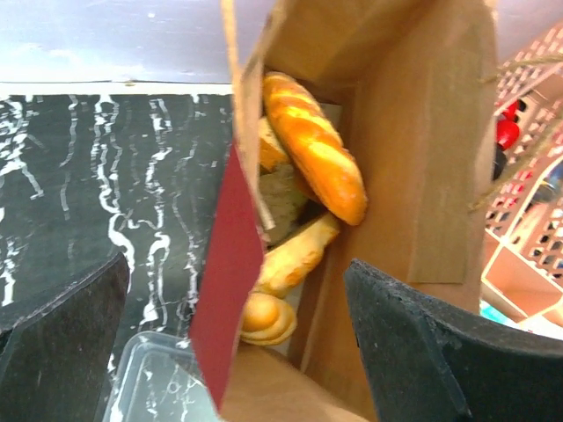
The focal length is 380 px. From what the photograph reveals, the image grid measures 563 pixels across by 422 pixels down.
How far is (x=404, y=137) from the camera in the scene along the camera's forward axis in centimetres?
28.9

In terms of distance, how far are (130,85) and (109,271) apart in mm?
369

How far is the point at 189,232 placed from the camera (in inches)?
16.34

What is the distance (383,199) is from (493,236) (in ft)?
0.558

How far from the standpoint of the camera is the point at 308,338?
373mm

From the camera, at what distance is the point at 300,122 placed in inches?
14.05

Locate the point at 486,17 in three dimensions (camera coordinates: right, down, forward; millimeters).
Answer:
(115, -110, 229)

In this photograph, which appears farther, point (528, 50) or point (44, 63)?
point (528, 50)

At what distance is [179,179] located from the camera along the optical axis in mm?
424

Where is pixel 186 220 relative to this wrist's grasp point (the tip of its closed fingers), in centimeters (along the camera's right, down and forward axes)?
(-8.7, -1.0, 26.9)

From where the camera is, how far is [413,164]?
264 millimetres

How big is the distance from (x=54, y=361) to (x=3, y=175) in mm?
389

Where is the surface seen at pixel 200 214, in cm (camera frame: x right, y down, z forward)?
(-9.2, 0.4, 42.1)

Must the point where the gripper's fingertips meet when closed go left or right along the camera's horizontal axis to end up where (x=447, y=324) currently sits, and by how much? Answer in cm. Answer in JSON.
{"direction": "right", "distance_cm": 5.2}

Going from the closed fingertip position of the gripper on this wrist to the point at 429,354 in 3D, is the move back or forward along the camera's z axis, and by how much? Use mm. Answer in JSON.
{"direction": "back", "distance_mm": 64}

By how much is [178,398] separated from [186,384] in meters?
0.016

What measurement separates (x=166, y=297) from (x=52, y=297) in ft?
1.043

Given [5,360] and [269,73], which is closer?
[5,360]

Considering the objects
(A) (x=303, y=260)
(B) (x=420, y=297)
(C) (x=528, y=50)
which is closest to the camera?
(B) (x=420, y=297)

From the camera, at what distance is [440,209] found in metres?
0.226

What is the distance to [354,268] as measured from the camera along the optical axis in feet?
0.451

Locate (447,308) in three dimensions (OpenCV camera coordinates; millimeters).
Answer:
(40, 24, 96)

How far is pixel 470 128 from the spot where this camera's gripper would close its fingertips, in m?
0.154

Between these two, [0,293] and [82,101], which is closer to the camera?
[0,293]

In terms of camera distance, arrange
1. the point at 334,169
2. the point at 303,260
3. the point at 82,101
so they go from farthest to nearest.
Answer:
the point at 82,101, the point at 303,260, the point at 334,169

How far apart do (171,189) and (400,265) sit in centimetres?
26.8

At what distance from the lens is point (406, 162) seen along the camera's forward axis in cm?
27.5
